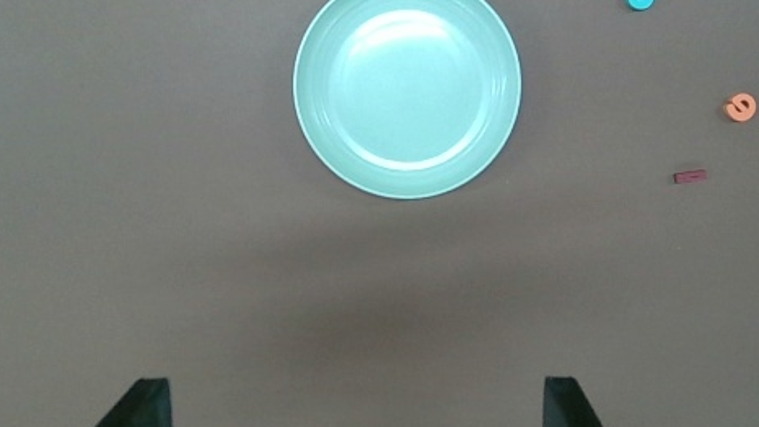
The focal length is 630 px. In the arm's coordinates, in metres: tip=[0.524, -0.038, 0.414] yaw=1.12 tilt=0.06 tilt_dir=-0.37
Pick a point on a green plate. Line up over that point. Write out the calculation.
Green plate: pixel (406, 75)
Going straight down, the gripper lands at: (385, 153)
Error right in the picture ≈ 0.021 m
Error up in the picture ≈ 0.069 m
Picture right, in the arm's axes = (cos(yaw), sin(yaw)) = (cos(1.12), sin(1.12)) = (0.436, 0.900)
Picture up, in the arm's axes = (-sin(yaw), cos(yaw)) = (-0.900, 0.436)
Move = error right · picture right + error up · picture up = 0.021 · (0.436, 0.900) + 0.069 · (-0.900, 0.436) = (-0.053, 0.049) m
Goal = tip + move = (0.524, -0.038) + (-0.053, 0.049) = (0.471, 0.011) m
Distance to move = √((-0.053)² + 0.049²) = 0.072 m
Lined up already (within 0.02 m)? 0.072 ≥ 0.02, so no
